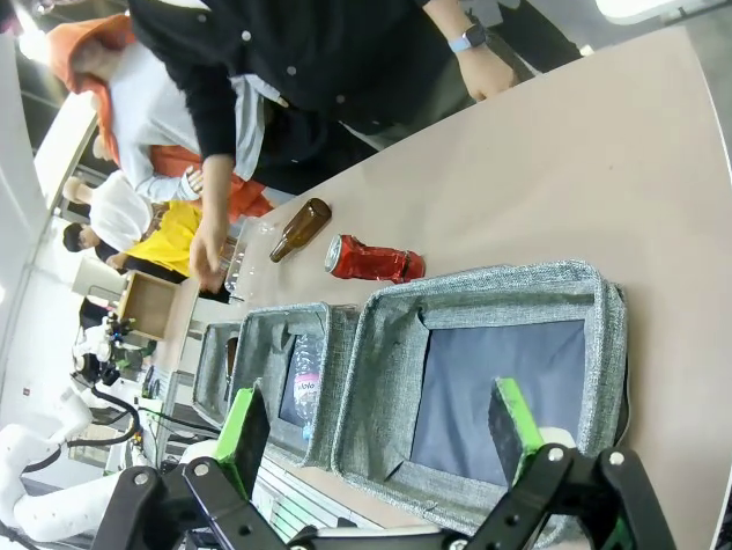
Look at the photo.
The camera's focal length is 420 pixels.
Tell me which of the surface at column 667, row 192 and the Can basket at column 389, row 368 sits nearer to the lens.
surface at column 667, row 192
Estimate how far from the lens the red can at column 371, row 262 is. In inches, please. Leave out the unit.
20.6
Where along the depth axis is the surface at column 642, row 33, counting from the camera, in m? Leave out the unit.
0.389
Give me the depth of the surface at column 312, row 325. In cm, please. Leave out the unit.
68.9
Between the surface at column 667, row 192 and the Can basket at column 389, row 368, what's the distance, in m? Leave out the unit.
0.371
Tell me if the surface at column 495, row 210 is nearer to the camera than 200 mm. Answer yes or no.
No.
